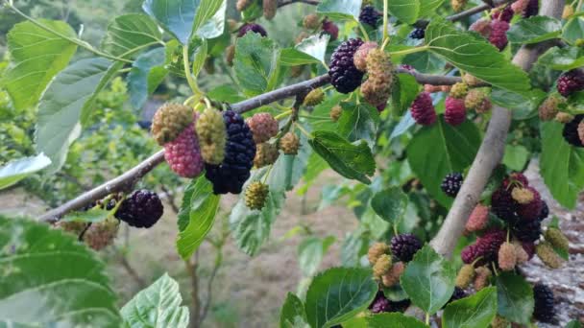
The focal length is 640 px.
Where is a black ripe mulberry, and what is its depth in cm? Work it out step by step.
Location: (233, 156)
Endpoints: (226, 193), (241, 117)
Apparent size = sqrt((241 - 226)^2 + (193 - 117)^2) = 77 px
Physical size ≈ 2.4 cm
Distance from the camera = focal length * physical size / apparent size = 640 * 2.4 / 77 = 19.9 cm
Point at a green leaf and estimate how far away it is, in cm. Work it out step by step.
Location: (69, 105)
Endpoints: (43, 152), (97, 58)
Apparent size = sqrt((97 - 43)^2 + (152 - 58)^2) = 108 px
Physical size ≈ 4.2 cm
Distance from the camera = focal length * physical size / apparent size = 640 * 4.2 / 108 = 24.9 cm
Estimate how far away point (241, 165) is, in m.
0.200
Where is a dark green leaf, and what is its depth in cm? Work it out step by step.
Location: (474, 57)
Endpoints: (426, 28), (529, 88)
Apparent size = sqrt((529 - 426)^2 + (88 - 28)^2) = 119 px
Physical size ≈ 4.4 cm
Distance from the camera = focal length * physical size / apparent size = 640 * 4.4 / 119 = 23.7 cm
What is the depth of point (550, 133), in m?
0.330
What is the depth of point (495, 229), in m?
0.297
